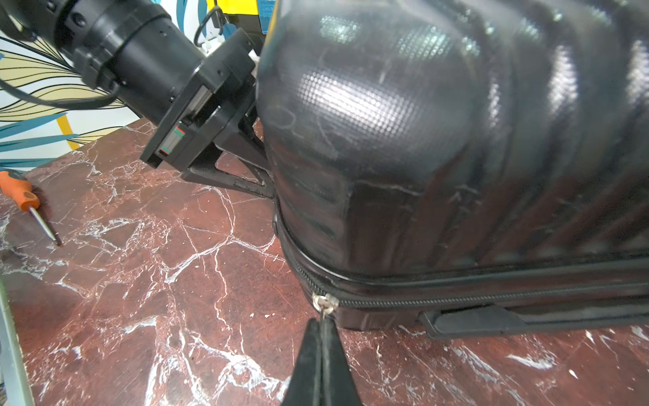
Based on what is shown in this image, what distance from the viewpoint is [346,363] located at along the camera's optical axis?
0.070 m

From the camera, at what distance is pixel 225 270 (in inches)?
10.31

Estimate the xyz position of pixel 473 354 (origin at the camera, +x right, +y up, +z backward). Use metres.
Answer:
(0.134, -0.125, -0.198)

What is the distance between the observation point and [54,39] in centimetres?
11.7

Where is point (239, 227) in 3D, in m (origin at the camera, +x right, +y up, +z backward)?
(-0.105, -0.033, -0.300)

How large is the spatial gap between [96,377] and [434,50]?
13.01 inches

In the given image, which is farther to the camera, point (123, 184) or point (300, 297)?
point (123, 184)

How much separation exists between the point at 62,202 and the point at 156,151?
34.1 cm

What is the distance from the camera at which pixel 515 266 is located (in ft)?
0.356

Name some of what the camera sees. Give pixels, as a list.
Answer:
- zipper track (456, 300)

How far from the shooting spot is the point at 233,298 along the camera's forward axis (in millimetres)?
241

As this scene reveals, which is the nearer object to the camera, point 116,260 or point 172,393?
point 172,393

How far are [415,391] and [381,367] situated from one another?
29 millimetres

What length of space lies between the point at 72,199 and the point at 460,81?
1.678 ft

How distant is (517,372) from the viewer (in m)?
0.189

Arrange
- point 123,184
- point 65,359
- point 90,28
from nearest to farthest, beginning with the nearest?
point 90,28, point 65,359, point 123,184

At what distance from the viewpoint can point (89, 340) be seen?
0.733ft

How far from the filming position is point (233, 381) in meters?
0.196
